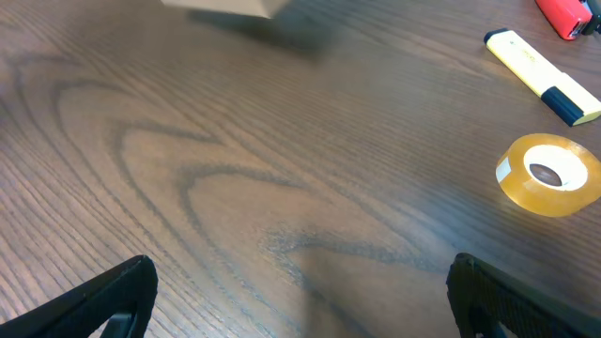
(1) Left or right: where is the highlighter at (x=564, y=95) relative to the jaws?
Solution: right
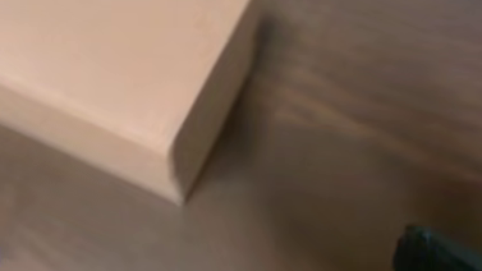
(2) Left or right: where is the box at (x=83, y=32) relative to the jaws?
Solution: left
